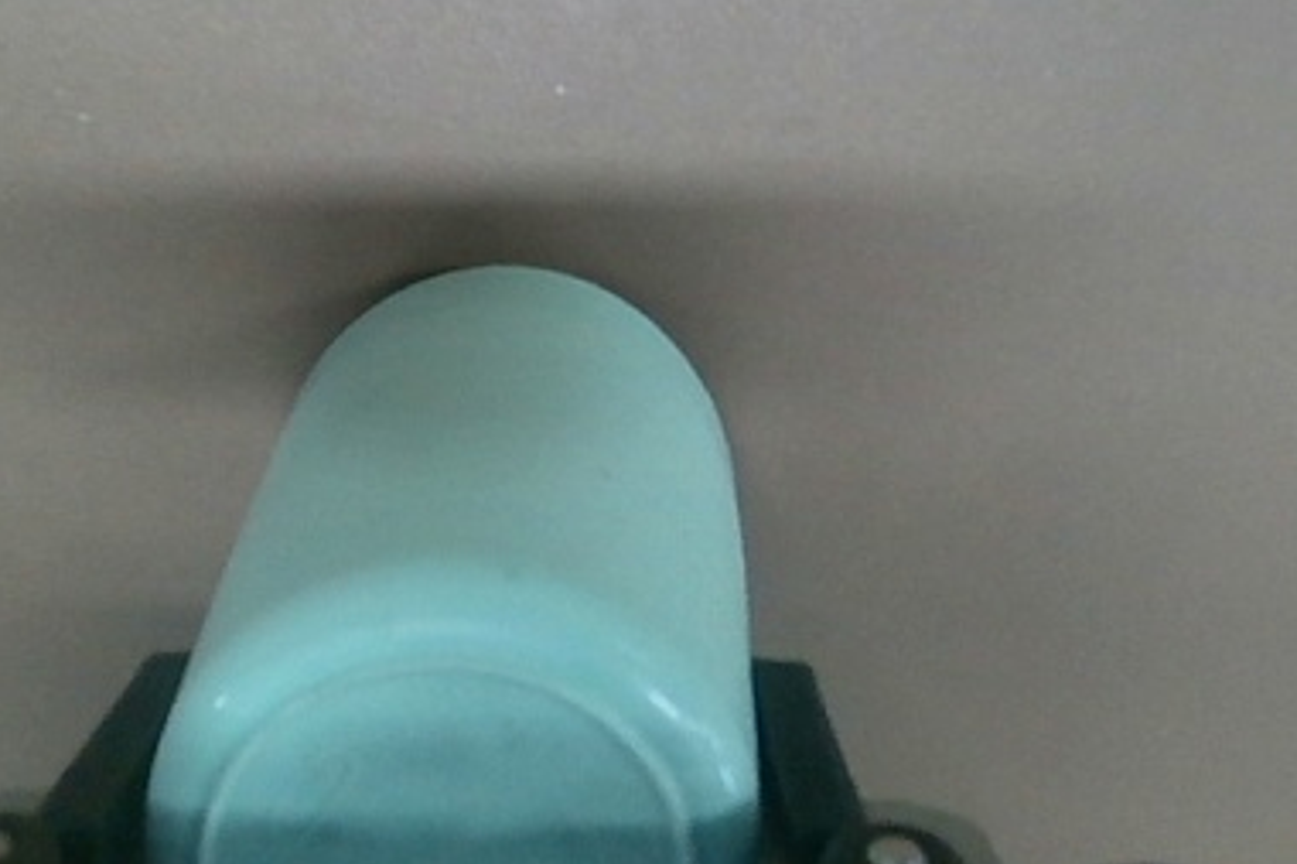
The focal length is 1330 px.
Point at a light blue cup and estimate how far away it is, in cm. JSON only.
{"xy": [455, 776], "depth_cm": 11.4}
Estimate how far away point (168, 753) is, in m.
0.120
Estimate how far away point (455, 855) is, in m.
0.115
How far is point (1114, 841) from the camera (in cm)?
20.8
